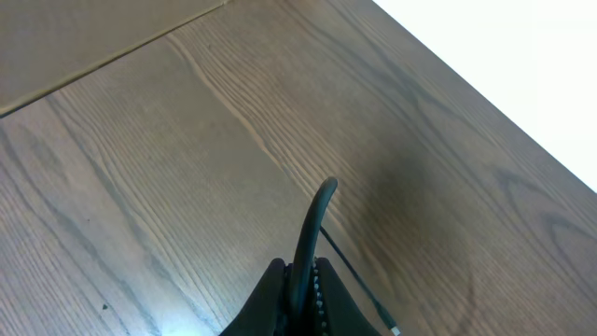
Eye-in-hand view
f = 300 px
- What distance is there between the spot at pixel (435, 313) and the spot at pixel (298, 201)? I need it in m.
= 0.222
- Tell me how far it is between the spot at pixel (201, 166) and the spot at pixel (175, 240). I need it in m.
= 0.101
- Which is the more distant of the spot at pixel (435, 313) and the spot at pixel (336, 81)?
= spot at pixel (336, 81)
- Is the spot at pixel (201, 166) out past 1 m from the camera?
= Nope
- What's the distance from my viewpoint to the spot at pixel (399, 260)? I need it in m.
= 0.395
- please estimate depth for the spot at pixel (298, 201)
I need it in m.
= 0.410
